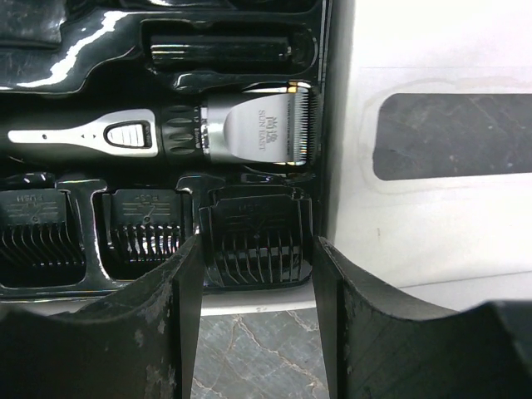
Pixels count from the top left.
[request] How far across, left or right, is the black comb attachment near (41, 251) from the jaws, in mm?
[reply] Left by 125 mm.
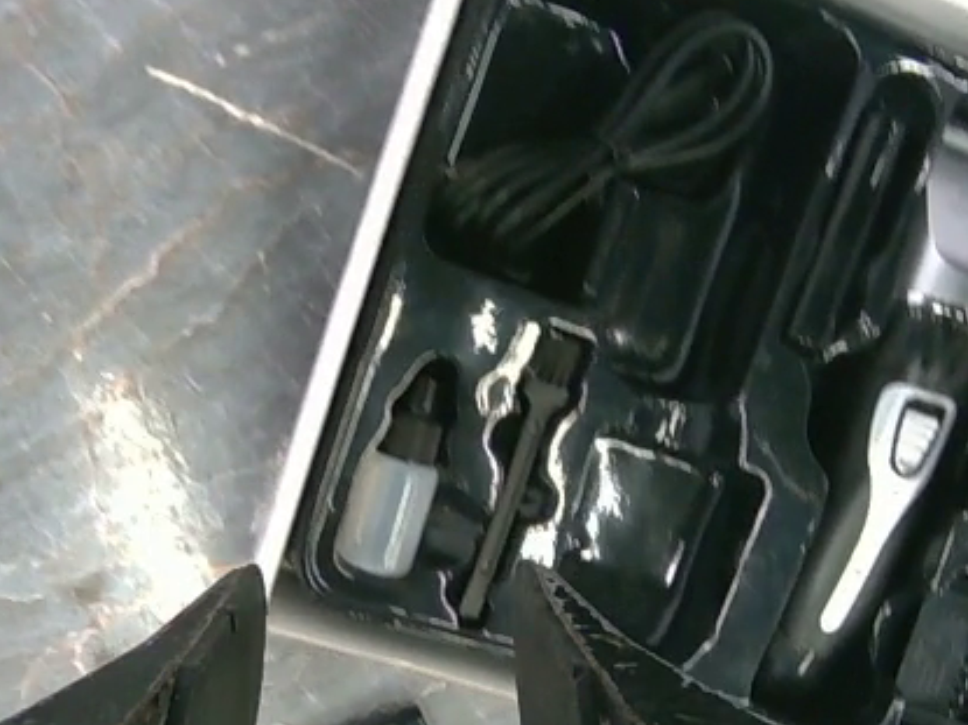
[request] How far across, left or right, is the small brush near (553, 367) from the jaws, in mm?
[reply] Right by 44 mm.
